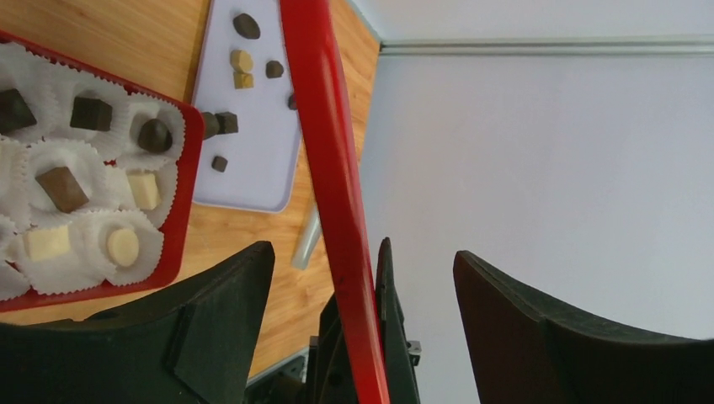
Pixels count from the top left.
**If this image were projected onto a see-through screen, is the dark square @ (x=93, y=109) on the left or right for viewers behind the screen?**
right

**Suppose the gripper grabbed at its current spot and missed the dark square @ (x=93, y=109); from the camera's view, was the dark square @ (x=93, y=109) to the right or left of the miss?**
left

